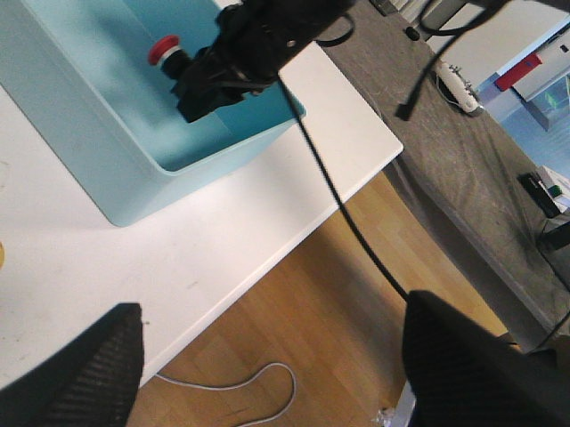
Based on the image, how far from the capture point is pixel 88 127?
0.344 m

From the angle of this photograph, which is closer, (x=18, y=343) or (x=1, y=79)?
(x=18, y=343)

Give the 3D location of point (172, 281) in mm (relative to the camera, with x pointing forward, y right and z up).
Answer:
(385, -99, -77)

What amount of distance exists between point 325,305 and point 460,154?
68.6 cm

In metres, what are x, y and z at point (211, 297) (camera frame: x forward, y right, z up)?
(0.400, -0.067, -0.095)

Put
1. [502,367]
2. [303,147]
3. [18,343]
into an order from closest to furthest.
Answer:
[502,367] < [18,343] < [303,147]

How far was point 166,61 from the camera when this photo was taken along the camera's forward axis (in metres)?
0.393

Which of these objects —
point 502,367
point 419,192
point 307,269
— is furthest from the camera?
point 307,269

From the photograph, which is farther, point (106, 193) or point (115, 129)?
point (106, 193)

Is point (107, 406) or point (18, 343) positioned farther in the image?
point (18, 343)

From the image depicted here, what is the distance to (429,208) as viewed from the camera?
84.3cm

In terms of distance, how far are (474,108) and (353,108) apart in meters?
0.492

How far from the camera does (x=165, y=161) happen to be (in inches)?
17.43

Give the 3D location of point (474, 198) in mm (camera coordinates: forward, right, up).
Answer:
(879, 378, -10)

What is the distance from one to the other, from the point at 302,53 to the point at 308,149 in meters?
0.224

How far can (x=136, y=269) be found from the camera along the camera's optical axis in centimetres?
37.1

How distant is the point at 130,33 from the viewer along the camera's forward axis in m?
0.512

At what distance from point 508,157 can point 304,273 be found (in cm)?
69.0

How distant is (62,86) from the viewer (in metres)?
0.343

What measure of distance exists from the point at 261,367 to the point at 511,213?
2.390 feet

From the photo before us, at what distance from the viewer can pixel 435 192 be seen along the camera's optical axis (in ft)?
2.675

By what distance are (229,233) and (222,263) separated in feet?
0.121

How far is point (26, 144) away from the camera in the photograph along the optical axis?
14.62 inches
